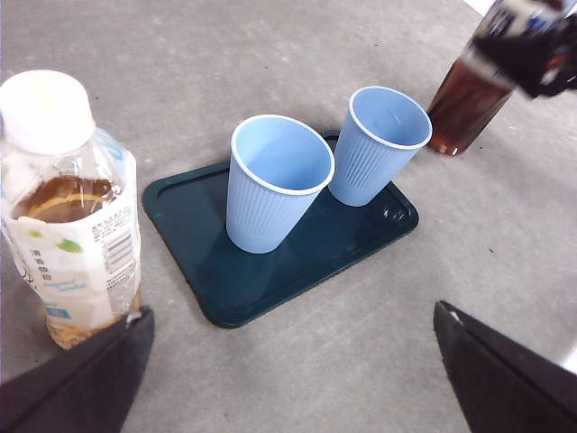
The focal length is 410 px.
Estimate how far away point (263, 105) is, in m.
0.514
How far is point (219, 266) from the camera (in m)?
0.366
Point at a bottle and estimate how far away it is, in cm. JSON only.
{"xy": [68, 178], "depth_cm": 17.3}
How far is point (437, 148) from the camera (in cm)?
54.6
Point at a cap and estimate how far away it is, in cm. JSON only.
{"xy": [45, 105], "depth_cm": 15.3}
